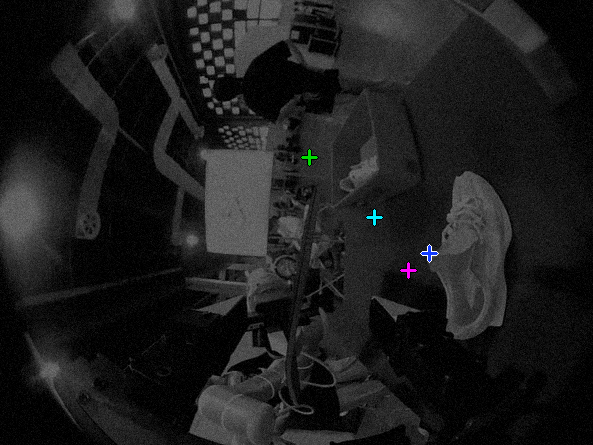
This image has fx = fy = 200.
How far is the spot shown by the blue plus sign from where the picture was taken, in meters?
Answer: 0.41 m
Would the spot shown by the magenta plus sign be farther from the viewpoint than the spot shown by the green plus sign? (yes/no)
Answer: No
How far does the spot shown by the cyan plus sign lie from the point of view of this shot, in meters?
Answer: 0.70 m
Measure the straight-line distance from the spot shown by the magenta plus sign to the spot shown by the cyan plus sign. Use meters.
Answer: 0.27 m
